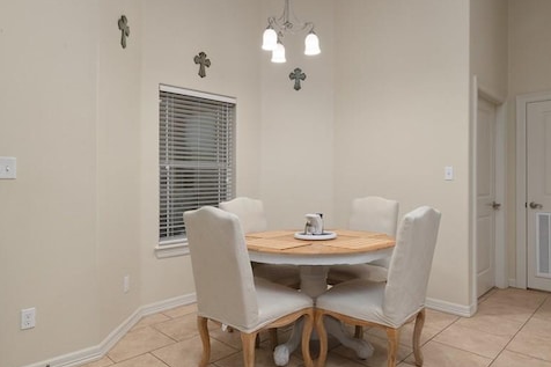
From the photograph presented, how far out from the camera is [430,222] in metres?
2.07

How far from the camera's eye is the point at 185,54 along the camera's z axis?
11.6ft

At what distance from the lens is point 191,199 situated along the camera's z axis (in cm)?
375

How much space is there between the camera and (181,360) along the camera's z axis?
8.11 feet

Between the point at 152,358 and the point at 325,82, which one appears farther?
the point at 325,82

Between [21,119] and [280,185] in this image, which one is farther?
[280,185]

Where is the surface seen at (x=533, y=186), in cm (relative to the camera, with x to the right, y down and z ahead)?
(270, 4, 388)

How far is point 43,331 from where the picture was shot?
231 centimetres

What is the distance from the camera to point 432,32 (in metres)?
3.39

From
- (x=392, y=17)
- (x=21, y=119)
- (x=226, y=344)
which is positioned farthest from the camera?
(x=392, y=17)

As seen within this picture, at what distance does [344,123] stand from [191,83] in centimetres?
163

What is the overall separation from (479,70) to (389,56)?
0.84 metres

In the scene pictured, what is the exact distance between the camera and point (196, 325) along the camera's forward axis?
3061 mm

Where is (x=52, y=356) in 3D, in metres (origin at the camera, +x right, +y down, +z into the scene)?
(-1.31, 1.02, 2.34)

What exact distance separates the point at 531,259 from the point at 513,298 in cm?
54

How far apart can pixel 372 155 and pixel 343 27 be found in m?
1.46

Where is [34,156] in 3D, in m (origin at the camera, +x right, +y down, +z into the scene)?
(-1.37, -0.15, 2.25)

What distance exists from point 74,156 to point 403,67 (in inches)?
114

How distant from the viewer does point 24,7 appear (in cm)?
221

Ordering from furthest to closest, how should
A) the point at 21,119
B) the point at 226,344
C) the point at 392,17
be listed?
the point at 392,17, the point at 226,344, the point at 21,119

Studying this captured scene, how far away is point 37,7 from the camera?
2250 mm

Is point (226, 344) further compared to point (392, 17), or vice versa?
point (392, 17)

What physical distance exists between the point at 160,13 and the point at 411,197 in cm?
280
